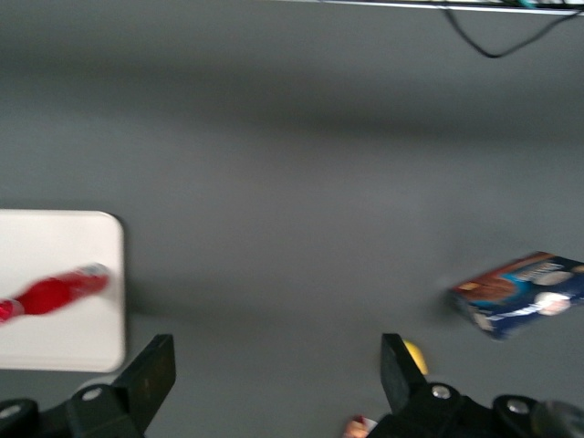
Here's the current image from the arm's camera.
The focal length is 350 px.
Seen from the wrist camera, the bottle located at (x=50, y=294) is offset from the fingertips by 0.316 meters to the left.
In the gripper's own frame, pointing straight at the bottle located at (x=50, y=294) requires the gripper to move down.
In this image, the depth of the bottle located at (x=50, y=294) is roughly 0.459 meters.
